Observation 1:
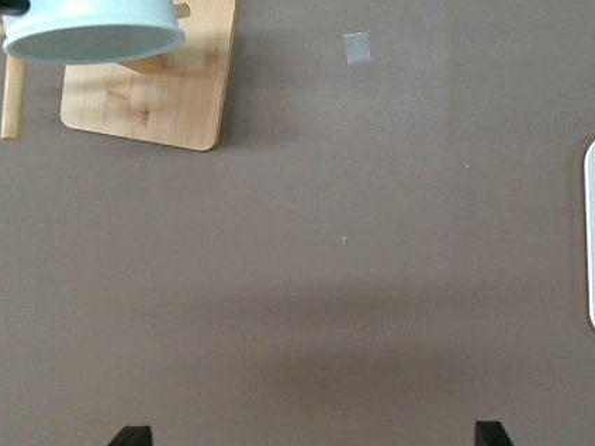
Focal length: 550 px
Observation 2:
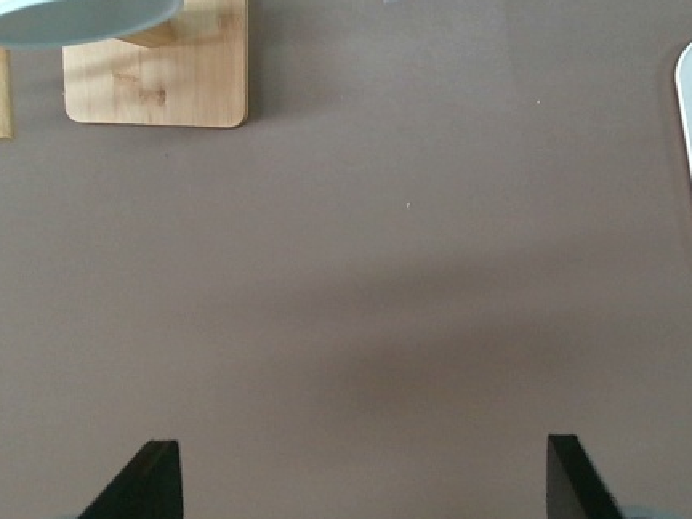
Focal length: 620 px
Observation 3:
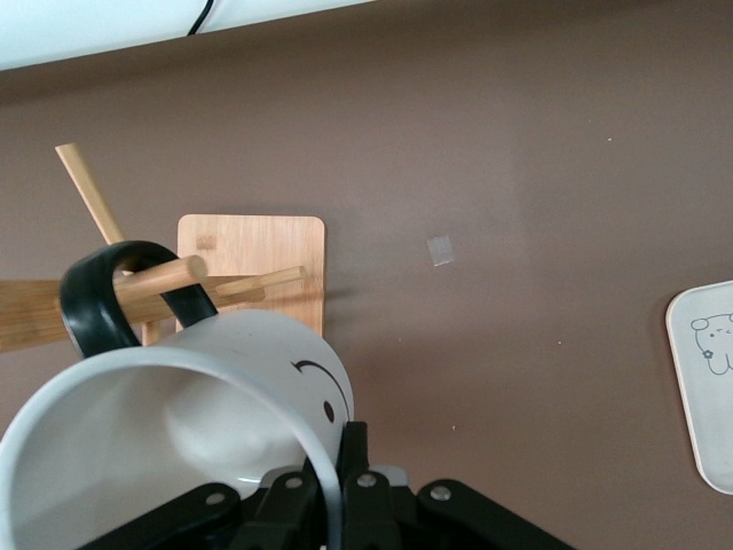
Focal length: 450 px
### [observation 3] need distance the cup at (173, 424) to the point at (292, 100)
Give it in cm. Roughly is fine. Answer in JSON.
{"result_cm": 40}

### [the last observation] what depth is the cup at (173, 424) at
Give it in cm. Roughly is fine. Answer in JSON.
{"result_cm": 19}

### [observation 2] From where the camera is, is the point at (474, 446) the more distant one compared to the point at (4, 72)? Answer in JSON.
{"result": true}

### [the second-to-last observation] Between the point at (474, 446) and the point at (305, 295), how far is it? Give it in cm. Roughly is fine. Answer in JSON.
{"result_cm": 21}

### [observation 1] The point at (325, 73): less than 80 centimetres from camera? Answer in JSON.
{"result": true}

